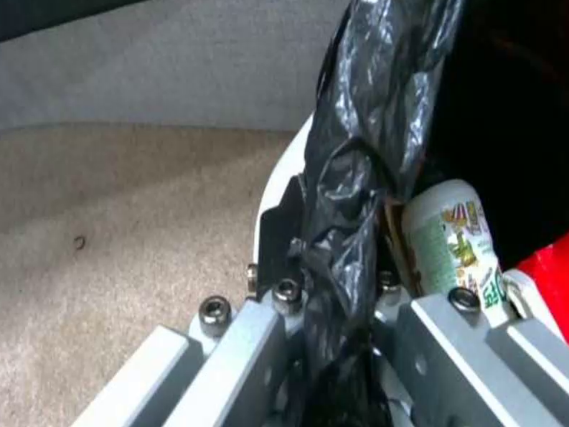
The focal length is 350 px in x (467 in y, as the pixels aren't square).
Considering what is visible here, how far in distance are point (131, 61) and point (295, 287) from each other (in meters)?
0.370

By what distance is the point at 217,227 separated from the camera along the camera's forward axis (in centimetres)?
42.4

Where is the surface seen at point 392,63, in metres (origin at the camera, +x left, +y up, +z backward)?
(-0.029, 0.030, -0.094)

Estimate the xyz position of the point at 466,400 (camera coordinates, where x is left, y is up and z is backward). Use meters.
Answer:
(-0.035, -0.027, -0.070)

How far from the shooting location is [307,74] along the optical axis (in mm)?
378

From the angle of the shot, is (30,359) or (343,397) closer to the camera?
(343,397)

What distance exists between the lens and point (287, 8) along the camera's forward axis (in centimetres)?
31.7

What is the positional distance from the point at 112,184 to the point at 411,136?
1.461ft

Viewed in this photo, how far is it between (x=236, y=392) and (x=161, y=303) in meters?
0.353

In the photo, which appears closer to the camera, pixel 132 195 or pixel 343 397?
pixel 343 397

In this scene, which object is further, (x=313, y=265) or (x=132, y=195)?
(x=132, y=195)

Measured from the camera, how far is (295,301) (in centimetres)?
9.8

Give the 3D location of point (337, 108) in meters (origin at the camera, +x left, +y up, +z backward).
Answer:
(-0.014, 0.021, -0.096)

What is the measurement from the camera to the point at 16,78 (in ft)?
1.390

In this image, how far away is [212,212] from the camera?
43.2cm

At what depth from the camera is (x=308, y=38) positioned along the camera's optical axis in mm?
340

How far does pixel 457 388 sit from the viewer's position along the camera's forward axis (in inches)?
2.84

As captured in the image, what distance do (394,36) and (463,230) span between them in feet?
0.437

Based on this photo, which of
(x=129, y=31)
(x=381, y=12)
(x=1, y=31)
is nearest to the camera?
(x=381, y=12)

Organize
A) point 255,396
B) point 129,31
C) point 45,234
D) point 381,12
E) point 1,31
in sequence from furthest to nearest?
1. point 45,234
2. point 129,31
3. point 1,31
4. point 381,12
5. point 255,396

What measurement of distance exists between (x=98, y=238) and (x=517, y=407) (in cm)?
45.5

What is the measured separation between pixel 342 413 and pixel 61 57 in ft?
1.471

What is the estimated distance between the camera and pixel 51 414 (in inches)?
13.90
